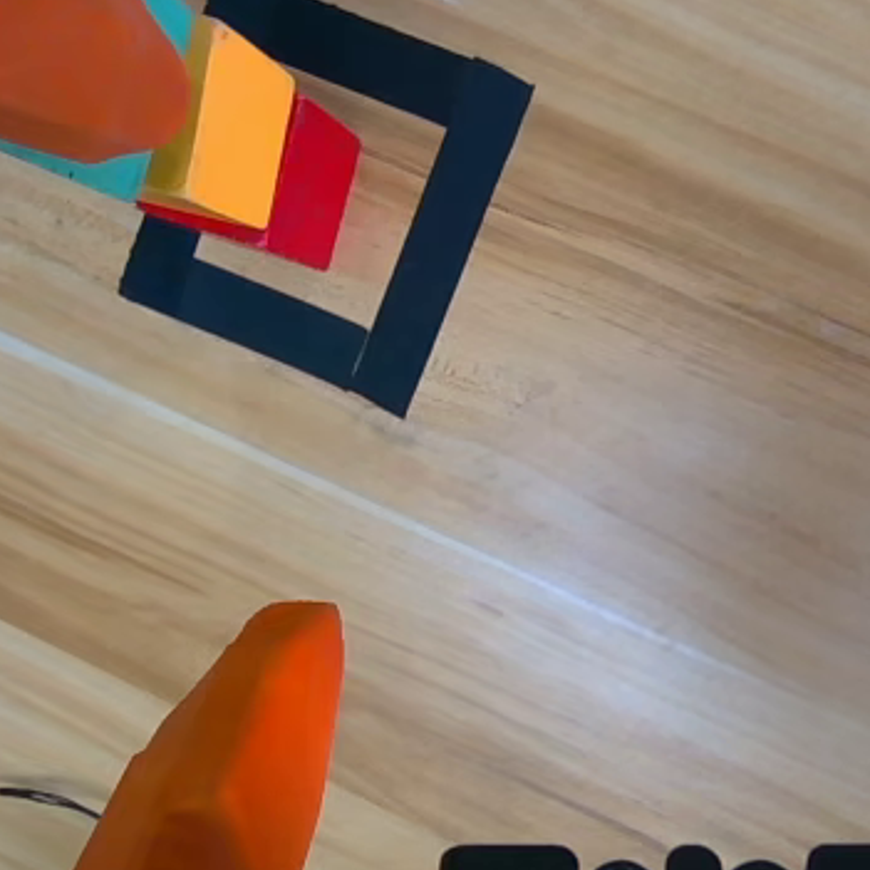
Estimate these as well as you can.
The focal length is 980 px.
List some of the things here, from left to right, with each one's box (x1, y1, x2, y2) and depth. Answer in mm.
red block: [139, 94, 359, 270]; 265 mm
yellow block: [141, 17, 295, 228]; 223 mm

